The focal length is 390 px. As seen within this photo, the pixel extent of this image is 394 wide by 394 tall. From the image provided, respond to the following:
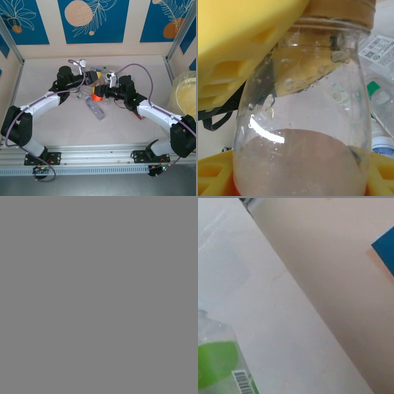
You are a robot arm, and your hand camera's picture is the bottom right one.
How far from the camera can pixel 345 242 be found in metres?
0.728

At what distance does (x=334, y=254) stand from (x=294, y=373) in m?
0.279

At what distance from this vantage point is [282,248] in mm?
800

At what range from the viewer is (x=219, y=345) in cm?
40.5

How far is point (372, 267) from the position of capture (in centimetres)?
70.6

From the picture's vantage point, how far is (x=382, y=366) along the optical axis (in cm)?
72.3

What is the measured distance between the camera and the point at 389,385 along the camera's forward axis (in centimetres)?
72.0

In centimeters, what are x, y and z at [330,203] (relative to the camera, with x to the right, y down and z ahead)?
(6.5, -17.1, 73.3)

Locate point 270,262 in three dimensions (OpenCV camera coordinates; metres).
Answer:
(-0.040, -0.056, 0.683)

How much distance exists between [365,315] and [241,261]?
0.250 m

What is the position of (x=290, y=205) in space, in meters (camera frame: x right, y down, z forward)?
(-0.008, -0.174, 0.777)

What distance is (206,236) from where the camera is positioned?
0.602m

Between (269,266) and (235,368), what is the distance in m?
0.301

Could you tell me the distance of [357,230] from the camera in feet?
2.336

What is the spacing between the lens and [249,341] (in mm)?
526
